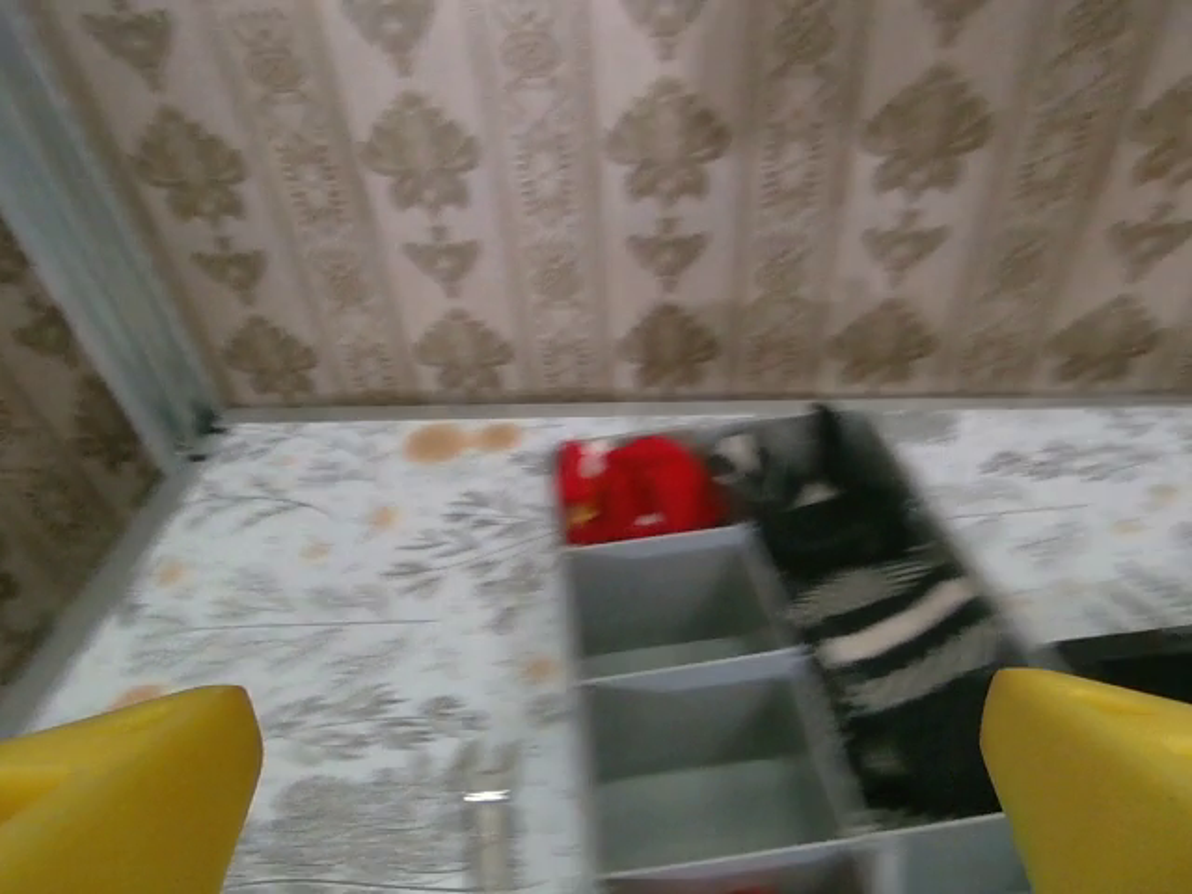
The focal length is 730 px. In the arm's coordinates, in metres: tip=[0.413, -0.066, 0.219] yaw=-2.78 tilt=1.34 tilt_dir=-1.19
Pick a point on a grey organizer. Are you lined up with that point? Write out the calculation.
Grey organizer: pixel (717, 717)
Where the gripper would land if lowered straight down: below the picture
Error right in the picture ≈ 0.028 m
Error up in the picture ≈ 0.093 m
Picture right, in the arm's axes = (cos(yaw), sin(yaw)) = (cos(-2.78), sin(-2.78)) = (-0.935, -0.354)
Picture up, in the arm's axes = (-sin(yaw), cos(yaw)) = (0.354, -0.935)
Move = error right * picture right + error up * picture up = 0.028 * (-0.935, -0.354) + 0.093 * (0.354, -0.935) = (0.007, -0.097) m
New position = tip + move = (0.413, -0.066) + (0.007, -0.097) = (0.420, -0.163) m
Length of the move = sqrt(0.007^2 + (-0.097)^2) = 0.097 m
Lined up (within 0.02 m)? 0.097 >= 0.02, so no
